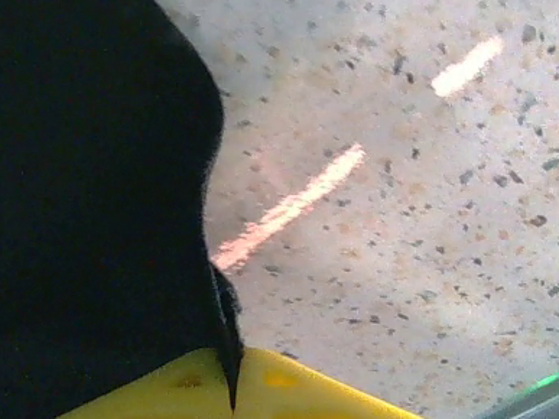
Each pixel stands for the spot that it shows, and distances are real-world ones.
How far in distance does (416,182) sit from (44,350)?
0.108 meters

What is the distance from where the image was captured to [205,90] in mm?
124

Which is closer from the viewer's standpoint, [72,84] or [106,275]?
[72,84]

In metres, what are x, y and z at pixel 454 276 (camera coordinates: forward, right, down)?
(0.155, 0.046, 0.017)

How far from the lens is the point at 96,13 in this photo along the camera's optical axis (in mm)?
113

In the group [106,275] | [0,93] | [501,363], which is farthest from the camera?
[501,363]

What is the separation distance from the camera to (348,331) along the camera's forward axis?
163mm

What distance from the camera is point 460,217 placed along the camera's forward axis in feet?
0.477

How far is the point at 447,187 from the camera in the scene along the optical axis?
140 mm

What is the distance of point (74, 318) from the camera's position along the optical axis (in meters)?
0.148

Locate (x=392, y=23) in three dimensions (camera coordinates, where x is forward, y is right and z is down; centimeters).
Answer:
(11.9, 2.4, -3.9)

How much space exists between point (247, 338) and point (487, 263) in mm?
68

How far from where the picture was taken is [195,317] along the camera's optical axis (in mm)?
148

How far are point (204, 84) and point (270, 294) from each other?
2.41 inches

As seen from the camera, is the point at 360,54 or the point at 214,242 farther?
the point at 214,242

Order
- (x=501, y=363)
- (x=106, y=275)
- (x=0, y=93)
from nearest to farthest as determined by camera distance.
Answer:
(x=0, y=93)
(x=106, y=275)
(x=501, y=363)

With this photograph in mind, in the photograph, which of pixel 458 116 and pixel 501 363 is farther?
pixel 501 363

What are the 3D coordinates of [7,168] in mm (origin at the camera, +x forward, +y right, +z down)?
(126, -63, -9)

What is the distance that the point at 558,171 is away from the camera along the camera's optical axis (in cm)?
14.0

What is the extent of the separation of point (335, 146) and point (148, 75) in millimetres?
46

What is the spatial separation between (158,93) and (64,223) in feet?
0.134

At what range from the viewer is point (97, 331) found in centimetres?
15.0

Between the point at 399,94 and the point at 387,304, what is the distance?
60 millimetres
